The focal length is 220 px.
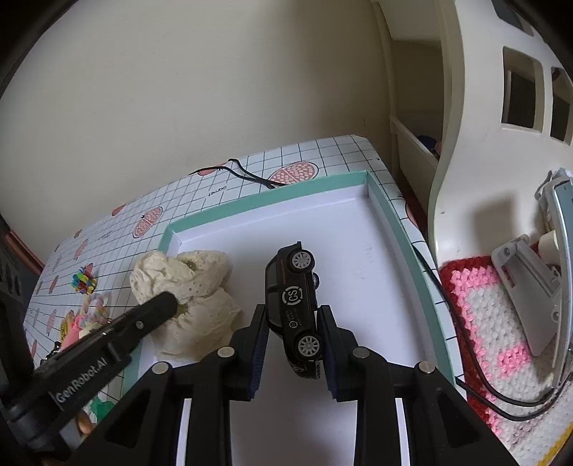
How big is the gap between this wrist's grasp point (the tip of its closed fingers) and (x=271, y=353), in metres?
0.04

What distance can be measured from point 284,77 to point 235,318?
0.38 m

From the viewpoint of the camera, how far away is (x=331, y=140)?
319mm

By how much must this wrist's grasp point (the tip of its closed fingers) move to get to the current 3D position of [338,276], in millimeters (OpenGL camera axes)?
(36, 18, -38)

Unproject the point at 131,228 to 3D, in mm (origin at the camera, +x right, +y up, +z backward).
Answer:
(-293, 45, -329)

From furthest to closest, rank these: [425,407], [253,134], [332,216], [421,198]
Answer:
[253,134] > [421,198] > [332,216] > [425,407]

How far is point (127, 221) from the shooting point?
0.36 meters

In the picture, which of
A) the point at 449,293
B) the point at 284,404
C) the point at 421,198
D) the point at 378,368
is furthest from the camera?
the point at 421,198

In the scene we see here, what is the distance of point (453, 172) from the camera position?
0.400ft

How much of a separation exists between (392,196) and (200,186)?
0.29 m

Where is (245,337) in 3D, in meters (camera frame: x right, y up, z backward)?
(-0.019, -0.036, -0.089)

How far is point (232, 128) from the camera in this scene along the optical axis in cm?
37.5

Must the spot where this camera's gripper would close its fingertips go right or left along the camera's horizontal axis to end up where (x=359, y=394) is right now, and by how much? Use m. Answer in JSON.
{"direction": "right", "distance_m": 0.024}

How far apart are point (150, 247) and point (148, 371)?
0.862ft

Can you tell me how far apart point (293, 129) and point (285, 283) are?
14.62 inches

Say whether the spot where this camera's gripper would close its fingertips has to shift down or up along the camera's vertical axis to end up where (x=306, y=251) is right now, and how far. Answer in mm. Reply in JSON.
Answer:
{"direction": "up", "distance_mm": 37}

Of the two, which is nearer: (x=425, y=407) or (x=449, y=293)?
(x=425, y=407)

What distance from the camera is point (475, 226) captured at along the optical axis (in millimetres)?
151

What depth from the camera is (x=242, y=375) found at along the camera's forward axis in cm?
7.0

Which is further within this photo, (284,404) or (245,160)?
(245,160)

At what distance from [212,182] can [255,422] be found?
0.33 m

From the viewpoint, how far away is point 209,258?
175 mm

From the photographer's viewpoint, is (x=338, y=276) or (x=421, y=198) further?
(x=421, y=198)

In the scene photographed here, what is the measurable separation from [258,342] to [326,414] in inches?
3.00

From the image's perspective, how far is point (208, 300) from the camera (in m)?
0.15

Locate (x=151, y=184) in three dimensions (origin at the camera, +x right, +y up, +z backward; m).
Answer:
(-0.355, 0.175, -0.462)

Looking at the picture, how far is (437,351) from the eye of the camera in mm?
97
